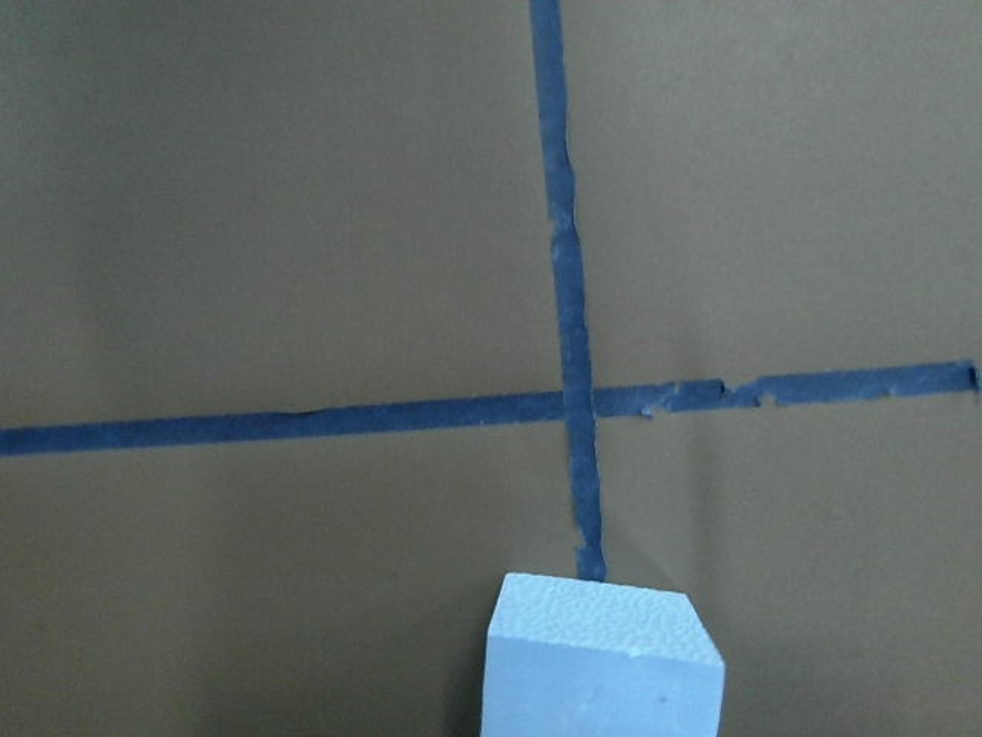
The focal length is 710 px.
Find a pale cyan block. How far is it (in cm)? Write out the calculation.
Position in the image: (591, 659)
Edges: (487, 655), (718, 655)
Span in the image = 718 − 487 = 231 px
True span ≈ 5.8 cm
Depth = focal length × true span ÷ span in the image = 710 × 5.8 ÷ 231 = 17.8 cm
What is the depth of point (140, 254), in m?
0.251
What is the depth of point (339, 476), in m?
0.244
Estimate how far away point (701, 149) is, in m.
0.234
